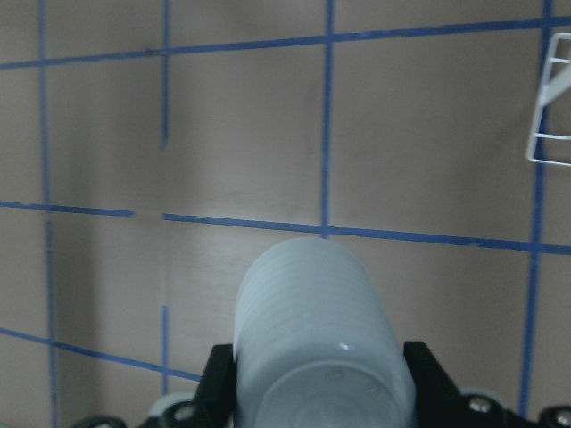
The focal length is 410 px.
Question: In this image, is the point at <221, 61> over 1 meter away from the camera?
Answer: nope

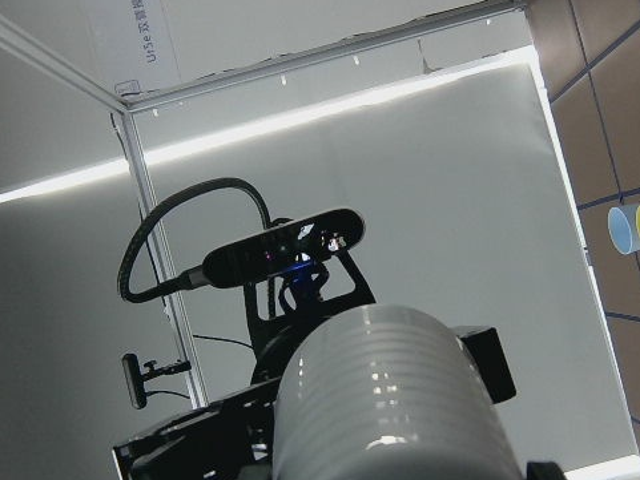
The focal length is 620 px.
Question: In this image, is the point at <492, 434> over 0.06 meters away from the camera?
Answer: yep

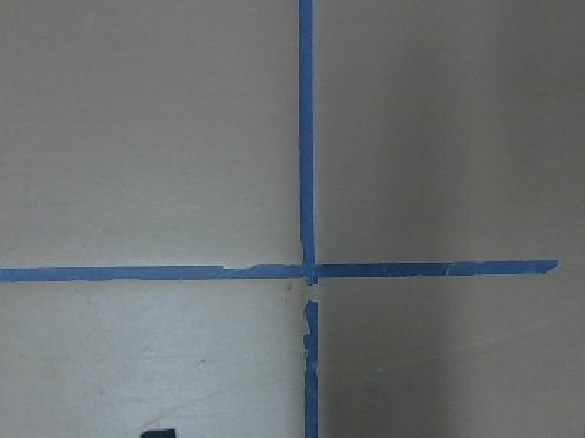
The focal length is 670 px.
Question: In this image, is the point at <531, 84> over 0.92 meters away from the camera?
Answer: nope

